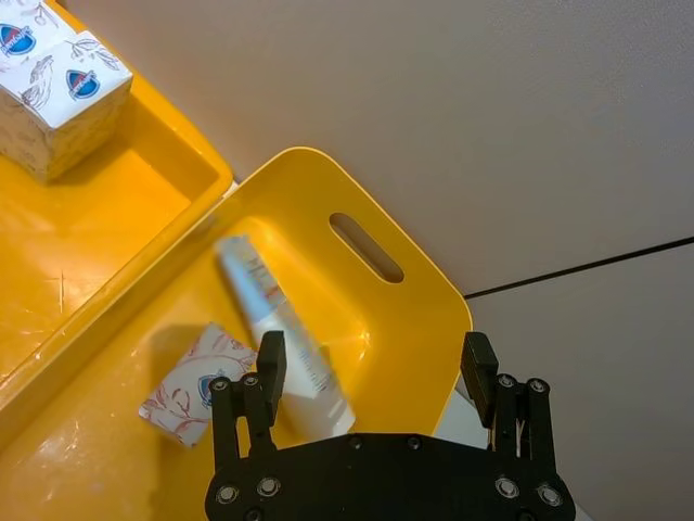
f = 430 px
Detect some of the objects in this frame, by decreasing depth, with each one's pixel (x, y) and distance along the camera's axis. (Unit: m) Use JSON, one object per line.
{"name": "white tube", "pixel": [316, 405], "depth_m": 0.317}
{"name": "yellow plastic tray", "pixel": [61, 242], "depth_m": 0.302}
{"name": "yellow plastic tray", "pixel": [78, 446], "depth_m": 0.279}
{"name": "white soap box", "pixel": [58, 106], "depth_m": 0.228}
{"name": "white soap box", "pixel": [180, 405], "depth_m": 0.225}

